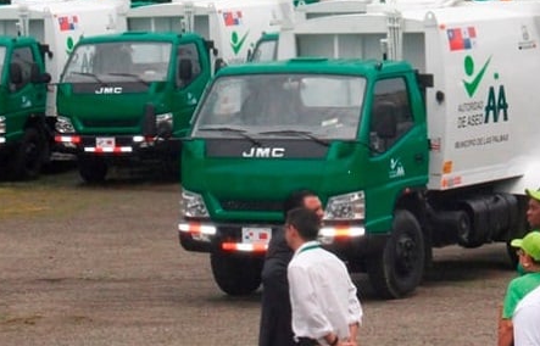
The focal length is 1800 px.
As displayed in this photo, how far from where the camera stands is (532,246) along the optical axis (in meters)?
9.37

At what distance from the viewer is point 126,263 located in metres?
19.9

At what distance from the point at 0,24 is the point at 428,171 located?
15396 mm

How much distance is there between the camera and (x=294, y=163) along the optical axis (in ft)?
52.5

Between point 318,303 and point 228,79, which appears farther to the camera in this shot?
point 228,79

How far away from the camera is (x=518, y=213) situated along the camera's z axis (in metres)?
18.5

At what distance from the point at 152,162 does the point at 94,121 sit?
278 centimetres

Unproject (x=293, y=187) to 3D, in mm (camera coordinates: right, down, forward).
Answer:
(204, 123, 15889)

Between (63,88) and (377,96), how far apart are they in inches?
475

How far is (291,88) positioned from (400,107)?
1080 mm

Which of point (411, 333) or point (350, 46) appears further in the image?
point (350, 46)

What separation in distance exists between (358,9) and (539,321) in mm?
18733

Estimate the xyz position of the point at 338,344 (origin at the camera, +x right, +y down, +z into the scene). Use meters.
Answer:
(0.35, 0.89, 9.34)

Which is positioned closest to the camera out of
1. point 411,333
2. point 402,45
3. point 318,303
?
point 318,303

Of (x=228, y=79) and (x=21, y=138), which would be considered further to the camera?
(x=21, y=138)

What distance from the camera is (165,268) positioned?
1944 cm

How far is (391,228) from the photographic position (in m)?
16.6

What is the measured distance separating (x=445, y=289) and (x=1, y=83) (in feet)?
40.0

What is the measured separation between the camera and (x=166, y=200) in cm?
2645

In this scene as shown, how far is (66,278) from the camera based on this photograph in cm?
1888

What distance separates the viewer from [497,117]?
59.8ft

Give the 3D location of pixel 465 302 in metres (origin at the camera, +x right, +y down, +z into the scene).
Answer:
(1.81, 1.21, 16.75)

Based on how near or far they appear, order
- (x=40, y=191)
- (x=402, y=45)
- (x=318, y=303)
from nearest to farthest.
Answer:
(x=318, y=303), (x=402, y=45), (x=40, y=191)
